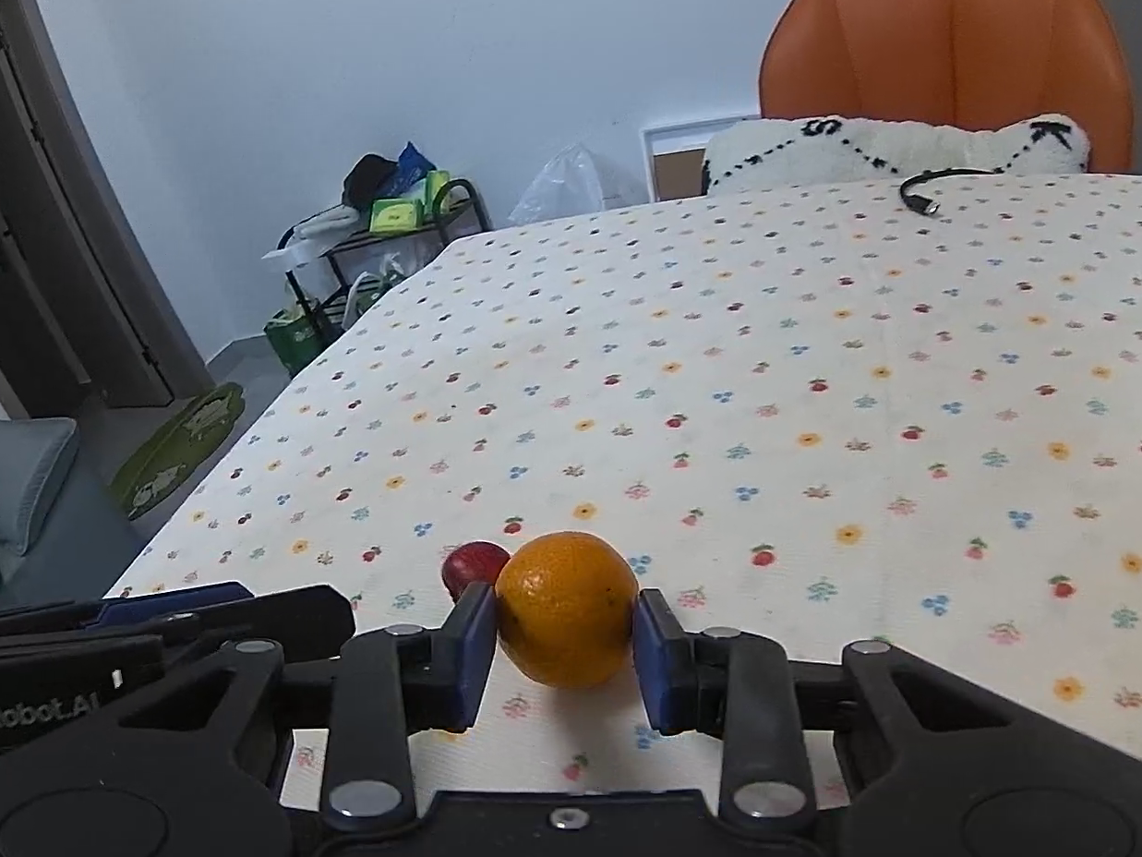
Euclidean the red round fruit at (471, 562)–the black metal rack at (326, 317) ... 2.054 m.
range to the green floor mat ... 2.153 m.
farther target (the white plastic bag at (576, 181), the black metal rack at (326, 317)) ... The black metal rack.
